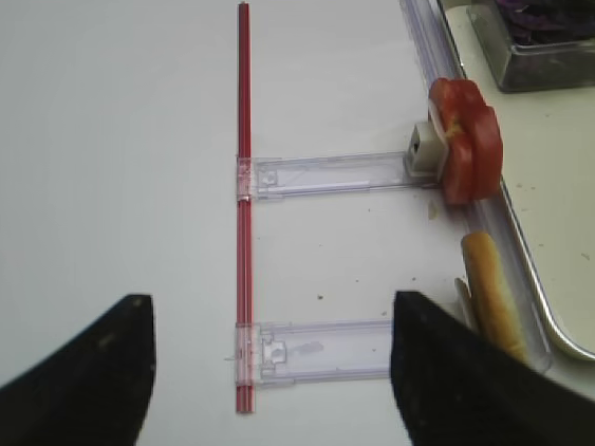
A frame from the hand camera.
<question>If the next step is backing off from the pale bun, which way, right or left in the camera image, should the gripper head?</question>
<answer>left</answer>
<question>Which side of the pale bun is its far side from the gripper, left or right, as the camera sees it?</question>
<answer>right</answer>
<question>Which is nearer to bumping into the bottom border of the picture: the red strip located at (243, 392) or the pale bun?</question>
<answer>the red strip</answer>
